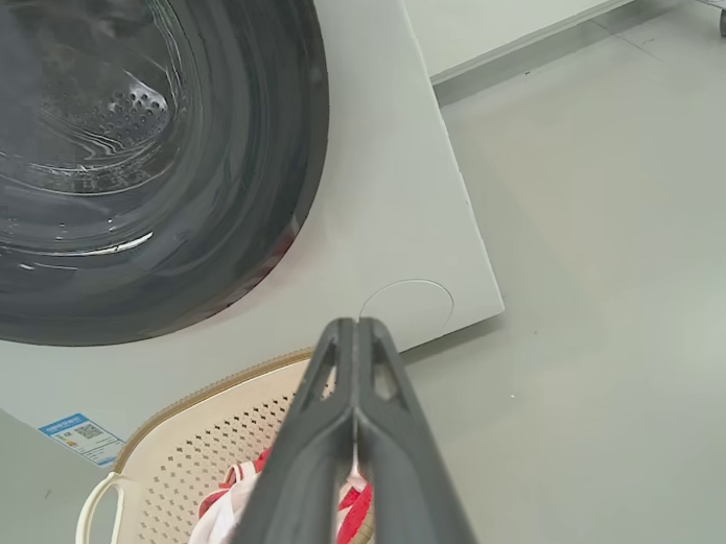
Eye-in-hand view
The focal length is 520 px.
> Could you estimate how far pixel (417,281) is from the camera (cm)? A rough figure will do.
Somewhere near 58 centimetres.
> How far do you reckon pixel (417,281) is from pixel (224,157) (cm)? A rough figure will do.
approx 24 centimetres
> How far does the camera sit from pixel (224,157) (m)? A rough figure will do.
Approximately 0.46 metres.
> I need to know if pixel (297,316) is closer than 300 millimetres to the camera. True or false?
false
